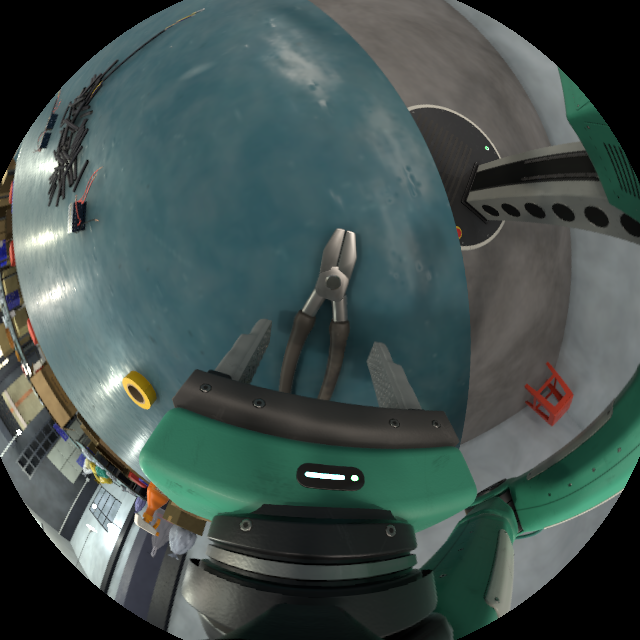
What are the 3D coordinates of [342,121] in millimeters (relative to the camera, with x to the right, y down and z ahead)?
(18, -158, 113)

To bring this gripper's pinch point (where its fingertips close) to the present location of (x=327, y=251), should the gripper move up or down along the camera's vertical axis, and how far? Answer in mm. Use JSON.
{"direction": "up", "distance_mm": 67}

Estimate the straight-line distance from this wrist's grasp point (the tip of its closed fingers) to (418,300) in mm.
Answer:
93

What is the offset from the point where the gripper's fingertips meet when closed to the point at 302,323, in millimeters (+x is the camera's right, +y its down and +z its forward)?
(-15, -15, 2)

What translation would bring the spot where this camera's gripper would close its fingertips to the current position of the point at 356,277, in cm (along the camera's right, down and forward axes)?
(2.8, -5.2, 0.2)

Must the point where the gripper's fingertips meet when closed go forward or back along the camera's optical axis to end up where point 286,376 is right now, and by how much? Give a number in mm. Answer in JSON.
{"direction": "forward", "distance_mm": 26}

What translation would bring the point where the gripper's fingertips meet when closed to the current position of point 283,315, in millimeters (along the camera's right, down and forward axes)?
(-33, -21, 17)

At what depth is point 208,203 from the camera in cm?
14.2

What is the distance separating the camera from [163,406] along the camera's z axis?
0.813 ft

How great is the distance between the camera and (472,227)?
1.823ft

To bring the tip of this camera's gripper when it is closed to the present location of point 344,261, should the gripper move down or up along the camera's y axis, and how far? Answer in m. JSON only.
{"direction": "up", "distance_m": 0.060}

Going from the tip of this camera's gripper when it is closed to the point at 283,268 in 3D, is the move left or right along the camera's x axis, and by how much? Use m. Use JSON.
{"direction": "left", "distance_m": 0.031}

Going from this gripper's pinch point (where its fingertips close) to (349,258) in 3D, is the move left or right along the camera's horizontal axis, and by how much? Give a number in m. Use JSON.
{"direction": "right", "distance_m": 0.020}

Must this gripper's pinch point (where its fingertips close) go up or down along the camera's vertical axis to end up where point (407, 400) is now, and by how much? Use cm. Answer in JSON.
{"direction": "down", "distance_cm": 2.6}

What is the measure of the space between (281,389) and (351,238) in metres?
0.152

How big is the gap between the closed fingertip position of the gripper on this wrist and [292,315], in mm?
37

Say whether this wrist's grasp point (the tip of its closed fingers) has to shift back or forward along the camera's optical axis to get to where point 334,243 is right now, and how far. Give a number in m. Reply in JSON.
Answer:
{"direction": "back", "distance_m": 0.021}

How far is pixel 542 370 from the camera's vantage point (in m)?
1.146
